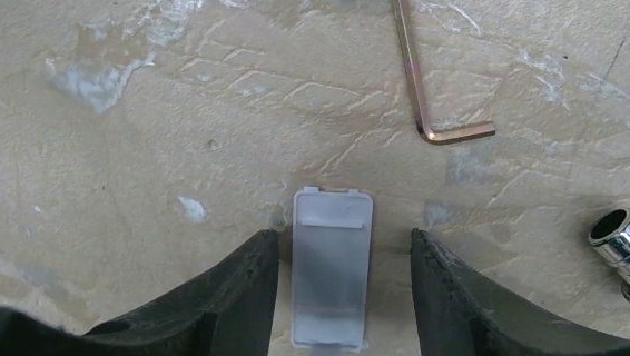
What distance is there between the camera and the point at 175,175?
6.02 inches

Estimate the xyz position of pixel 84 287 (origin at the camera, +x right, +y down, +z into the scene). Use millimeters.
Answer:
(-77, 37, 169)

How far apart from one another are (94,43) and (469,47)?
108mm

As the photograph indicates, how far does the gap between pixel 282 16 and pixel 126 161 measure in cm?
6.6

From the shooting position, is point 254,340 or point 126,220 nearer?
point 254,340

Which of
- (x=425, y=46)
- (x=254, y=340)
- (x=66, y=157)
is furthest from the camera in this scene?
(x=66, y=157)

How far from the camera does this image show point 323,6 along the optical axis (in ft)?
0.436

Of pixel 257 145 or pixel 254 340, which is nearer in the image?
pixel 254 340

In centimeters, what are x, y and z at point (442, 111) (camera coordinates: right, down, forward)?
(3.7, -1.9, 13.8)

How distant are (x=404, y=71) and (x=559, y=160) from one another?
54 mm

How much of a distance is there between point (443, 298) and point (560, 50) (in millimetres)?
81

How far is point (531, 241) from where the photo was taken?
14.8 cm

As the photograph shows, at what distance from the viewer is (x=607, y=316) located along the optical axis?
153 mm

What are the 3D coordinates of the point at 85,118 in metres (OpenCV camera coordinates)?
(-0.069, -0.018, 0.150)

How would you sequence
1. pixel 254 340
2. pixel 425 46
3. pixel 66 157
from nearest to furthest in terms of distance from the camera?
pixel 254 340, pixel 425 46, pixel 66 157

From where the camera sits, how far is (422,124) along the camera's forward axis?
136 mm

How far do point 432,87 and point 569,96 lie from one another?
40 millimetres

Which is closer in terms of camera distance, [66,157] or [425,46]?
[425,46]

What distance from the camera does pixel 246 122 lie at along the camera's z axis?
0.146 meters

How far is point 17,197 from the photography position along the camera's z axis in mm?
161

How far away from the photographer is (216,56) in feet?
0.460

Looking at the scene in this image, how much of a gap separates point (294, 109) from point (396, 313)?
7.5cm

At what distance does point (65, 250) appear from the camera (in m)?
0.165
